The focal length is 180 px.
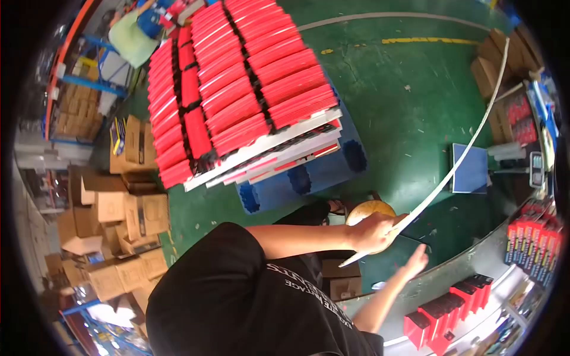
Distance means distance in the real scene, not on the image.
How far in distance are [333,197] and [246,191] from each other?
2.180ft

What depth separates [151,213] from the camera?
158.9cm

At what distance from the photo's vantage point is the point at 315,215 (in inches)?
50.93

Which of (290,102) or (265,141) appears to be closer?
(290,102)

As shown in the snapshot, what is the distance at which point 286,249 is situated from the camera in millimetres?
355

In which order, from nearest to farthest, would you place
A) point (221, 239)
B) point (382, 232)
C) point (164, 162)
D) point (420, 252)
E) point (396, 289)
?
1. point (221, 239)
2. point (382, 232)
3. point (396, 289)
4. point (420, 252)
5. point (164, 162)

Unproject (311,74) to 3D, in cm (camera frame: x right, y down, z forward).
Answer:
(5.2, -26.5, 41.3)

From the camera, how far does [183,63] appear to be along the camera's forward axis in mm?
527

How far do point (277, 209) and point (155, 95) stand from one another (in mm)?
1089

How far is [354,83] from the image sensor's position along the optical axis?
1317mm

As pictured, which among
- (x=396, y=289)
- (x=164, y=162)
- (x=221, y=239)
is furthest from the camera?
(x=164, y=162)

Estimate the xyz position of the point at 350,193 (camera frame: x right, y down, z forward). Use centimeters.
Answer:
(44.1, 11.9, 130.1)

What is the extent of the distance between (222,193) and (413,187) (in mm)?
1778

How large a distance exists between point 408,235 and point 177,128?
178.1 centimetres

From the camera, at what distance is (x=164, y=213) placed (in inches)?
71.59

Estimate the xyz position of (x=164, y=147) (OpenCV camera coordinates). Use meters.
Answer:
(-0.475, -0.114, 0.557)

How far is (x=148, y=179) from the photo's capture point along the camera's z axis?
1.709 meters

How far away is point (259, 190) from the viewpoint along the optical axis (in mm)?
1391

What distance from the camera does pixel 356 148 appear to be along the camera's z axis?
4.005 ft

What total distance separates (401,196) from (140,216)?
2574 mm

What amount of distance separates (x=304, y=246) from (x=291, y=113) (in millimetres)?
318

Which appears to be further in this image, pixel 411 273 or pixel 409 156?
pixel 409 156

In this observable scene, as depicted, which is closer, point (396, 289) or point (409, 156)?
point (396, 289)
